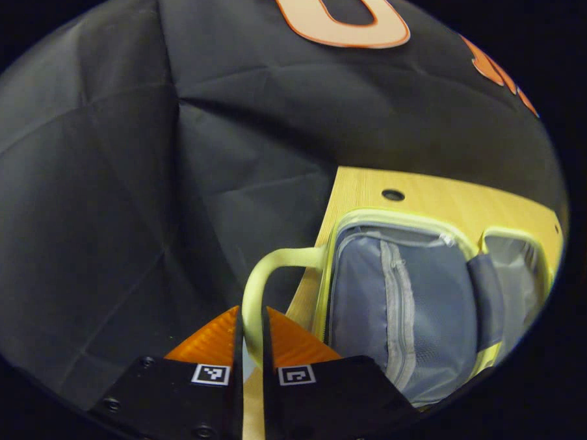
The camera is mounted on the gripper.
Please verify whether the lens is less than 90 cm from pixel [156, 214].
yes
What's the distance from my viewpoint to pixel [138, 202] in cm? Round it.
38 cm
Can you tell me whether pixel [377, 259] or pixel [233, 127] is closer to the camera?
pixel [377, 259]
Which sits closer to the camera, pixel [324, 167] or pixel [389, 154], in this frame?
pixel [389, 154]
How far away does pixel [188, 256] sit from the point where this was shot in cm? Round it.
57 cm
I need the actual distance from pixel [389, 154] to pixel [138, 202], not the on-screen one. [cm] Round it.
68 cm
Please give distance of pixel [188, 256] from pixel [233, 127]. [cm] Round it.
47 cm
